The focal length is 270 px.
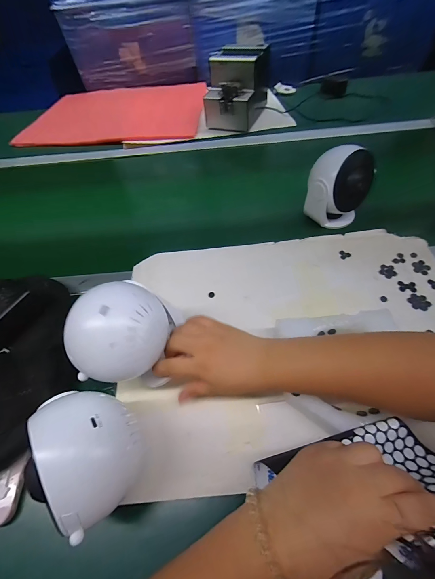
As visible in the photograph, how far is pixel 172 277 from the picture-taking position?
0.431 metres

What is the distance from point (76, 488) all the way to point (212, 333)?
6.81 inches

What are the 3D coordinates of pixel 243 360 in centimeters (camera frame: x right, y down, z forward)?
(2.8, 7.4, 27.8)

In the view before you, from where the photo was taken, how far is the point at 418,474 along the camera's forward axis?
235 mm

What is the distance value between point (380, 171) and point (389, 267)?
948 mm

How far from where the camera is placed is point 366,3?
869 millimetres

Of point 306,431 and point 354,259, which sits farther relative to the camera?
point 354,259

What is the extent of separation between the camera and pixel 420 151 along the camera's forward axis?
0.928 meters

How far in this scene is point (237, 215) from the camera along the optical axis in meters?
1.114

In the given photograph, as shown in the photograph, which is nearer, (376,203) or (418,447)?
(418,447)

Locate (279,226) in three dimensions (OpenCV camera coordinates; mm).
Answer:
(242, -246, 1044)

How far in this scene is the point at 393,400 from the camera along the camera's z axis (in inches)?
9.89

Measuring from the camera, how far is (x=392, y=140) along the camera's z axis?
103.8cm

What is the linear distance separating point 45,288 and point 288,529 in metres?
0.444

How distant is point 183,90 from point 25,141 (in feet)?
1.701

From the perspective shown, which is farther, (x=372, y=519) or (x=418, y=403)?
(x=418, y=403)

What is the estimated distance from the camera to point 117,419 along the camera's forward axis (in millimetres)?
245

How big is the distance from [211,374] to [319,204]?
0.351m

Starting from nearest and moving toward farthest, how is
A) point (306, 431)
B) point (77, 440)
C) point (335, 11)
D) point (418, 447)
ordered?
point (77, 440), point (418, 447), point (306, 431), point (335, 11)

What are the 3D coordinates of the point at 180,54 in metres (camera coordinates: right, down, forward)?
(-0.132, -0.831, 0.944)

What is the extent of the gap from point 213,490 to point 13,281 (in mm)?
406

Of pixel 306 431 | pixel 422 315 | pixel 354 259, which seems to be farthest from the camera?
pixel 354 259

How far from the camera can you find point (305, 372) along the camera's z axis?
0.916 ft
